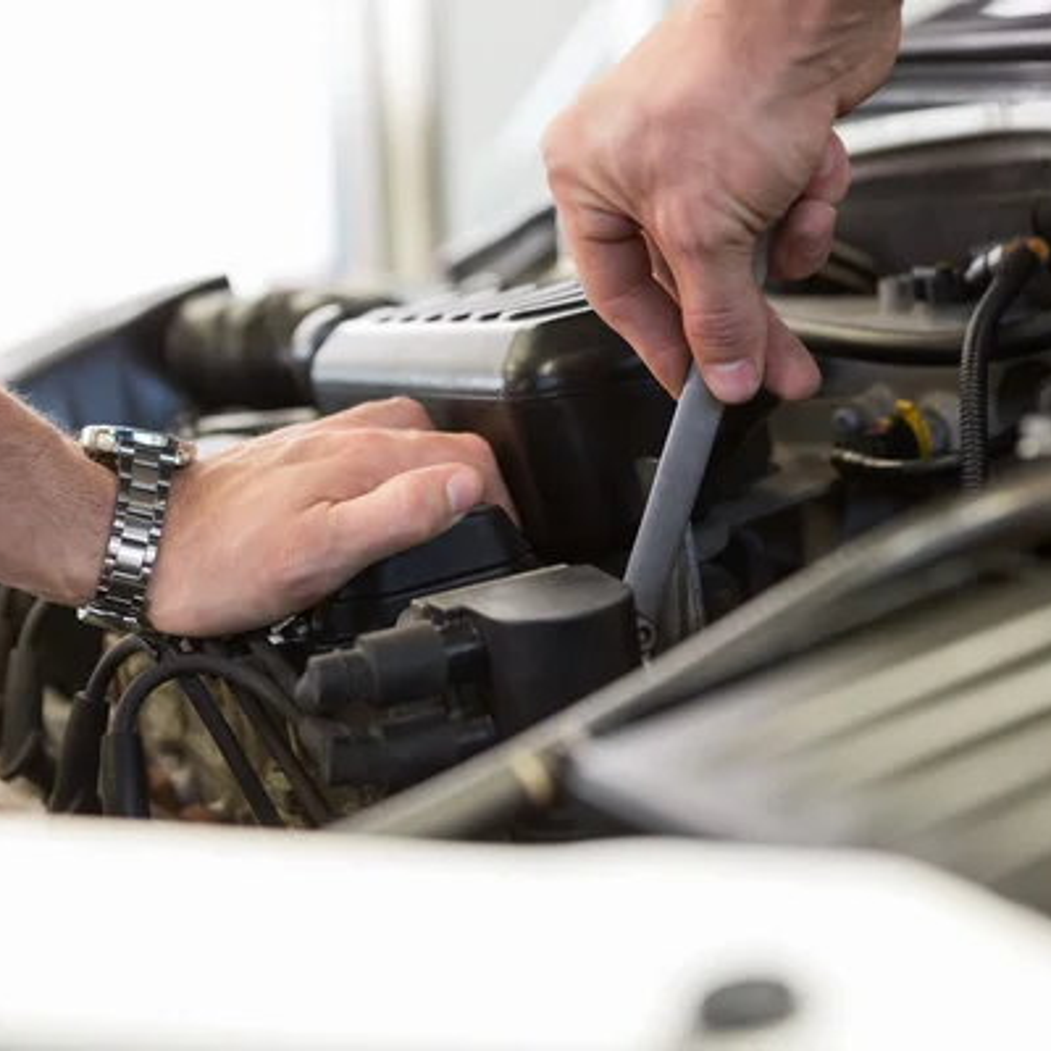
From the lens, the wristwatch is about 1049 millimeters away.
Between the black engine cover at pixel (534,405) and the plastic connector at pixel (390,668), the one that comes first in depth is the plastic connector.
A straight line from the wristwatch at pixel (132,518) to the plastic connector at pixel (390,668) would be 231 millimeters long.
